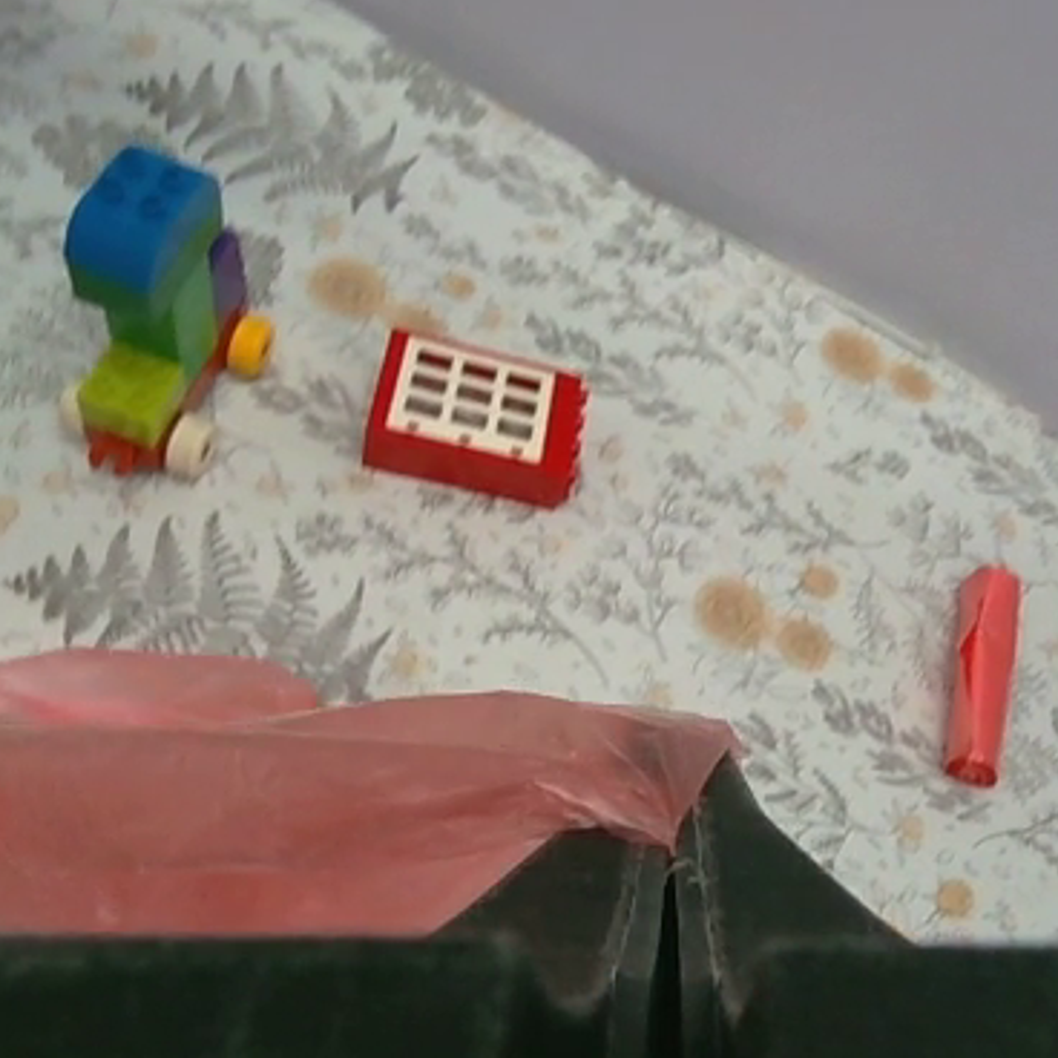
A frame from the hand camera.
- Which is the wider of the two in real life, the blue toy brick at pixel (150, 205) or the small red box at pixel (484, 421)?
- the small red box
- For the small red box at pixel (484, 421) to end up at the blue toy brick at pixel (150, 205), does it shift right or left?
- left
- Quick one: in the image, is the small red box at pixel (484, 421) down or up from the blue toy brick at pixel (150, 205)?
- down
